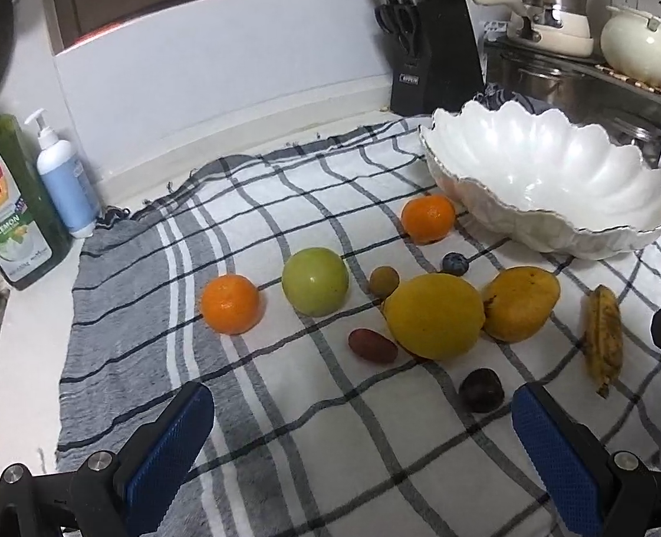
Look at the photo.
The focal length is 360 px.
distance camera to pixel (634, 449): 15 cm
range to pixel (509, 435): 18 cm
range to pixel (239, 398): 22 cm
